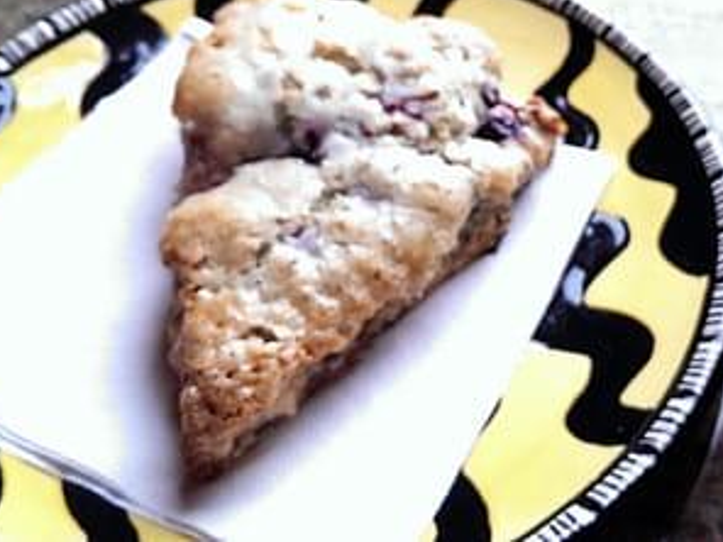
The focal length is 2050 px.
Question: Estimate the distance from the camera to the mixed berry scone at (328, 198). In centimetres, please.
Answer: 38.0

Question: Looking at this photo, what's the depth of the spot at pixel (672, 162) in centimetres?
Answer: 41.0

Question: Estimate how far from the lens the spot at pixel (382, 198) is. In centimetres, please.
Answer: 38.1

